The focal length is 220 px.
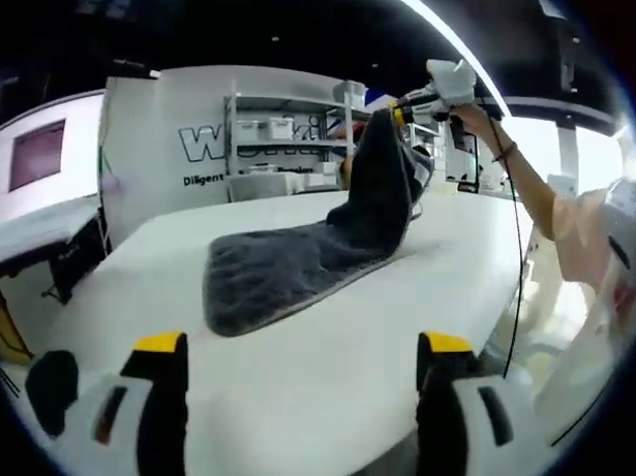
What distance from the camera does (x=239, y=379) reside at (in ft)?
0.42

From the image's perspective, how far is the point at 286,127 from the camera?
2134mm

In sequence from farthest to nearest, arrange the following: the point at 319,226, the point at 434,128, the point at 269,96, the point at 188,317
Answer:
the point at 434,128 > the point at 269,96 > the point at 319,226 > the point at 188,317

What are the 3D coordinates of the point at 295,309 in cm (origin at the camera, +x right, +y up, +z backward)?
(-2.3, -7.4, -21.6)

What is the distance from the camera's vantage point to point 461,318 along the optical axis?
177mm

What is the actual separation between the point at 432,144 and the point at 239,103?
444.6 centimetres

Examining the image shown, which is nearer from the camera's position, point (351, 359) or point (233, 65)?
point (351, 359)

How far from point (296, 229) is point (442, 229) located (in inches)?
14.08

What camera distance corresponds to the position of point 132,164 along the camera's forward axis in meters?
1.73

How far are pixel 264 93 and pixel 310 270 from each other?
3111 mm

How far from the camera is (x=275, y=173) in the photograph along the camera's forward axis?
1.37 m

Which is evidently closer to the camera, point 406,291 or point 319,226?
point 406,291

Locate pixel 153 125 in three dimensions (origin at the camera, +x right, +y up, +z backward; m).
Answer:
(-1.956, 1.354, -1.778)

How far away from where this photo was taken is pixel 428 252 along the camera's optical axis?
1.155 feet

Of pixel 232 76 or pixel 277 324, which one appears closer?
pixel 277 324

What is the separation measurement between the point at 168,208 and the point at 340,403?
9.206 ft

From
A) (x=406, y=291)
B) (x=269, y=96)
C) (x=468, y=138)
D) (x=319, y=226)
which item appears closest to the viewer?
(x=406, y=291)

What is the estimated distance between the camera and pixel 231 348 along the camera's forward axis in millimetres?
160

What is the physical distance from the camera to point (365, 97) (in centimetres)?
363.2

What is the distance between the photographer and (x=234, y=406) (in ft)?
0.34

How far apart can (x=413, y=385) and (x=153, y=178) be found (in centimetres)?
285.7

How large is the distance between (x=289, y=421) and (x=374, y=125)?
16.13 inches

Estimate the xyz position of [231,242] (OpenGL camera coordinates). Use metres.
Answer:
(-0.168, -0.008, -0.399)
